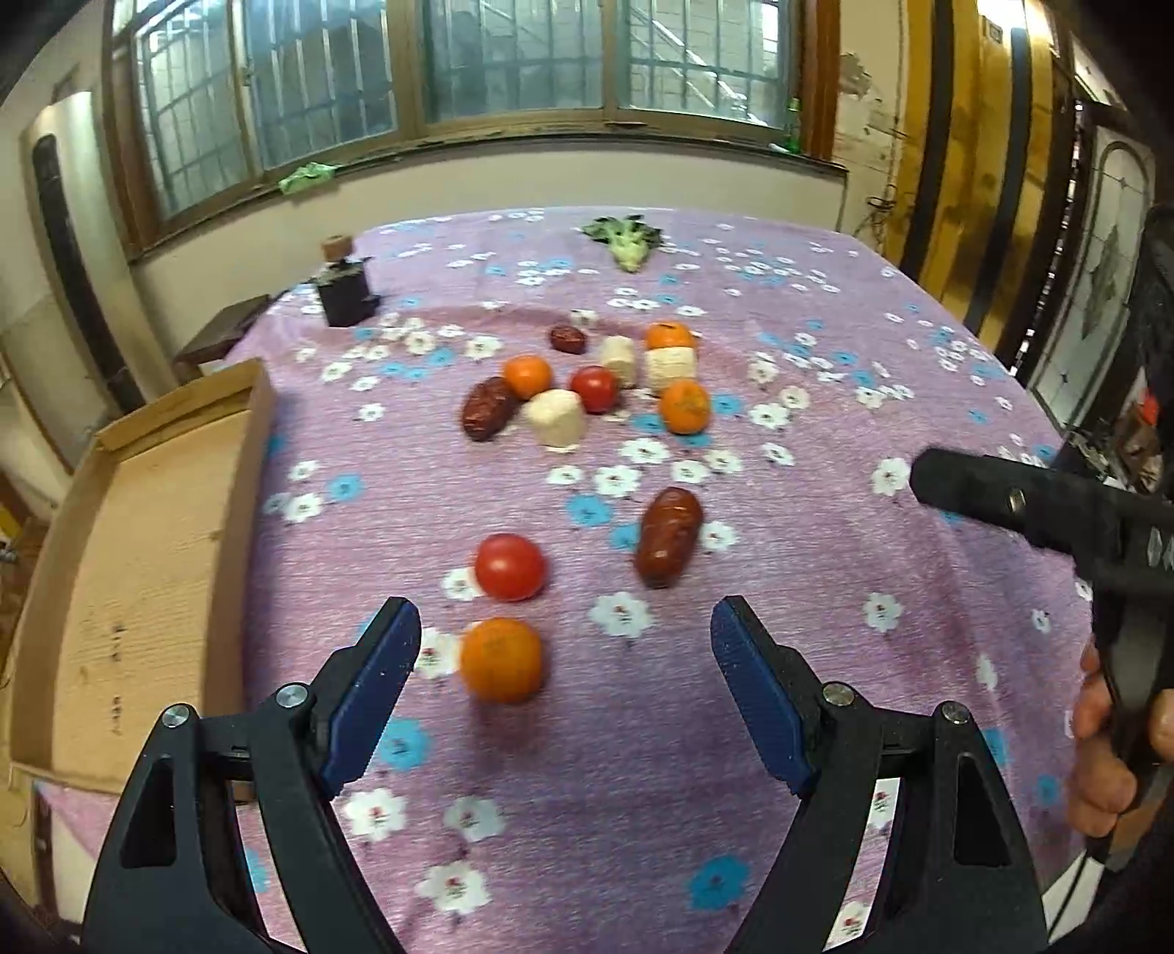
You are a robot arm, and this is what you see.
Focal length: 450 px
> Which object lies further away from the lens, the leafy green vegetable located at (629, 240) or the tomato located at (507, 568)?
the leafy green vegetable
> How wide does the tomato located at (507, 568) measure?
30 millimetres
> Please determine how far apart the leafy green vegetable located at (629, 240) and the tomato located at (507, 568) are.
438 millimetres
